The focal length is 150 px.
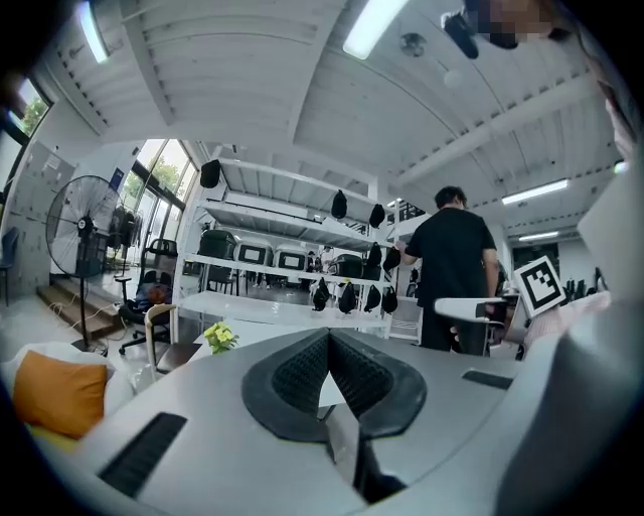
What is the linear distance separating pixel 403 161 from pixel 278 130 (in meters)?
1.936

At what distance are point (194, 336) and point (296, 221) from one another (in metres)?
1.689

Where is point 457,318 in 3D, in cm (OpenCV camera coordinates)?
(18.7, 8.9, 16.4)

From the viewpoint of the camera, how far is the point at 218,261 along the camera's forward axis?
3.220 ft

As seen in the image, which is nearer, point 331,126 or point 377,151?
point 331,126

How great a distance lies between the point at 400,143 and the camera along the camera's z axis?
5.565 ft

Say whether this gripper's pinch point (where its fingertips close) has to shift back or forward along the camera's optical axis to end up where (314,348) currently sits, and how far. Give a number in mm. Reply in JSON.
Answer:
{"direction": "back", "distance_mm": 23}

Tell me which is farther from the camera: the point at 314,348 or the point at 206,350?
the point at 206,350

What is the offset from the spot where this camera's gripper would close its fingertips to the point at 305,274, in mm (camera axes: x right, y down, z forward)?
(-163, 95, 1086)

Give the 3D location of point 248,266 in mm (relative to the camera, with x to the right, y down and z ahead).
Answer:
(-570, 78, 1054)

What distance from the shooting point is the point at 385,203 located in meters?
2.184

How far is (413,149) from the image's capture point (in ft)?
5.705

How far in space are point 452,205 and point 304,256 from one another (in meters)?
1.302

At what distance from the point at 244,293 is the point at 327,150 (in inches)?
140.25

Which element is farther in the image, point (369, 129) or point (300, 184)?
point (369, 129)

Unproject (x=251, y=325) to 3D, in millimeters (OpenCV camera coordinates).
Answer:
(-464, 435, 851)

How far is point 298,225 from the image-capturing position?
122.7 centimetres

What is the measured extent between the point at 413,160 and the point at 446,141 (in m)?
0.591

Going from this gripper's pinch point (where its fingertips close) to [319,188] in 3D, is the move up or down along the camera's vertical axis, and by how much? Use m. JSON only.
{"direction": "up", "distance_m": 0.709}

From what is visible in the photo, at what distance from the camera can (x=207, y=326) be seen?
1.389m

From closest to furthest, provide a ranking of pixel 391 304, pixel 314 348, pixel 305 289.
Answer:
pixel 314 348
pixel 391 304
pixel 305 289

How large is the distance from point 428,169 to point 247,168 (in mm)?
2383

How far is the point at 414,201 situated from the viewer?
263.3cm

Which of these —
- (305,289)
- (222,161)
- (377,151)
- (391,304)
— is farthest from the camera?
(305,289)

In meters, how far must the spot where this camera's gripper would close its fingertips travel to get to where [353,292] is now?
1.231

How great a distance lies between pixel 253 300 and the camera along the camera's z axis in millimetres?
1495

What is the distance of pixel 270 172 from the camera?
1178 mm
